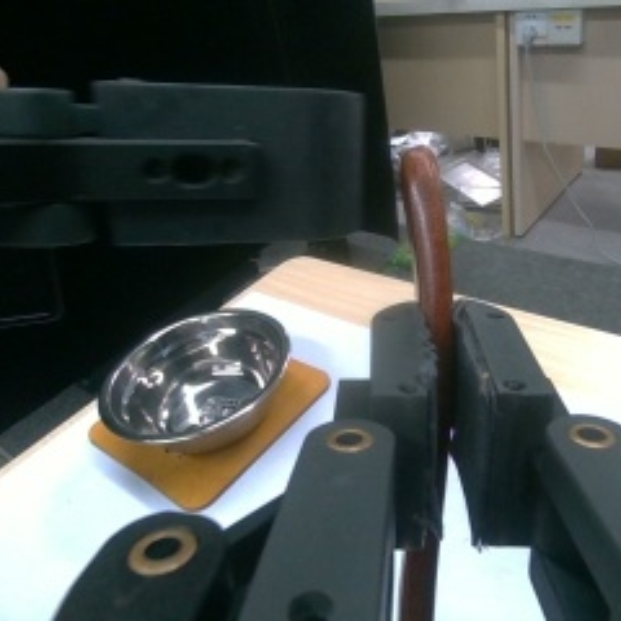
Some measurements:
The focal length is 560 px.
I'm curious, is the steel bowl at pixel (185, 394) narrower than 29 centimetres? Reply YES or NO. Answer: YES
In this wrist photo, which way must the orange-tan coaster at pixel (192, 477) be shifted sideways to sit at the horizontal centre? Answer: right
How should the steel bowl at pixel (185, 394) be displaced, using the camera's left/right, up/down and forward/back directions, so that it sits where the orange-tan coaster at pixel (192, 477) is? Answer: right 2.6 centimetres / down 4.7 centimetres / back 5.9 centimetres
